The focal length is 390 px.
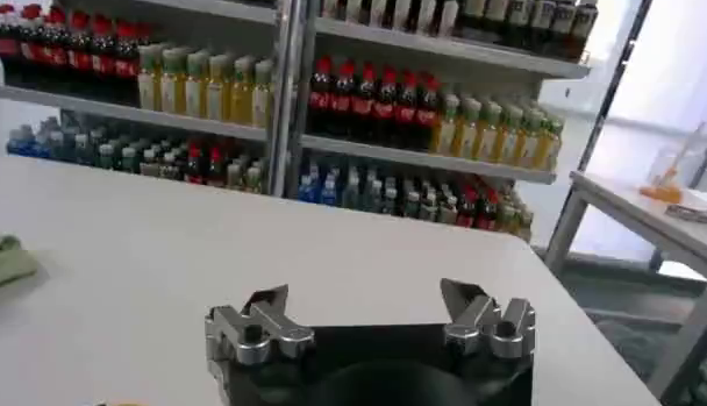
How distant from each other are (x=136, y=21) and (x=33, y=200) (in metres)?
1.240

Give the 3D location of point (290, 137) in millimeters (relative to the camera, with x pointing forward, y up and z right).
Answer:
(1226, 205, -200)

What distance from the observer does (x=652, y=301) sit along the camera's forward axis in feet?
6.843

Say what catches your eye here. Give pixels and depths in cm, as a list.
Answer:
- green shirt (2, 263): 35.8 cm

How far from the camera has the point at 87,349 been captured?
0.938 feet

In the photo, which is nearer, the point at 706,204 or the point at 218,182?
the point at 706,204

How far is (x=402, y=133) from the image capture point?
1.305m

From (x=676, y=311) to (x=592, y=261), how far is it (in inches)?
18.81

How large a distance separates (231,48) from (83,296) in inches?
52.28

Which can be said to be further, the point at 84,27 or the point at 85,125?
the point at 85,125

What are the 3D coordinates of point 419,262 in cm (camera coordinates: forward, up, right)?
(49.5, -7.6, 8.5)

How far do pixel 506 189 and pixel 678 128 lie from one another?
44.06 inches

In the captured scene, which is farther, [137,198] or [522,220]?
[522,220]

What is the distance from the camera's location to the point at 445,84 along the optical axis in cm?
151.2

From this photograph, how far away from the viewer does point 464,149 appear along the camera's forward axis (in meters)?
1.299

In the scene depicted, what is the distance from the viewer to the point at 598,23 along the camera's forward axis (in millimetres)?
1579

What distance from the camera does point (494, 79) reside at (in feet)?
5.037

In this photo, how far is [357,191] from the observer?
52.95 inches
